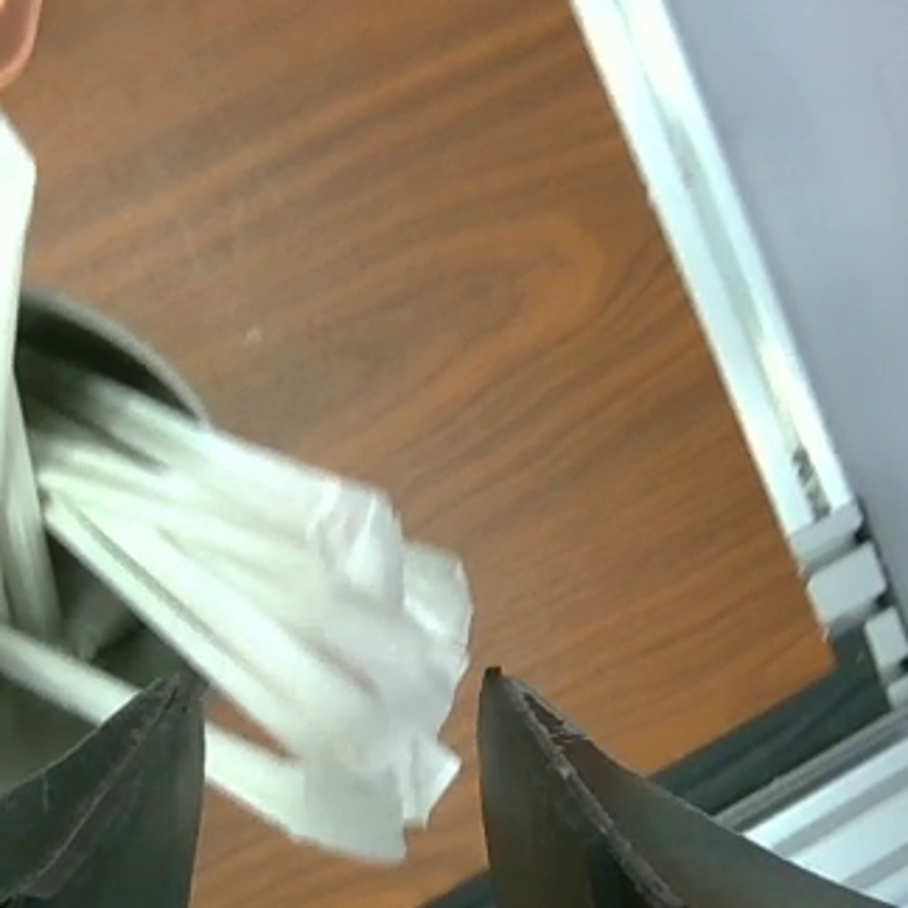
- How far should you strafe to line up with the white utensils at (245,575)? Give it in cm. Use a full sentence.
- The left-right offset of the white utensils at (245,575) with respect to the end effector is 1.8 centimetres to the left.
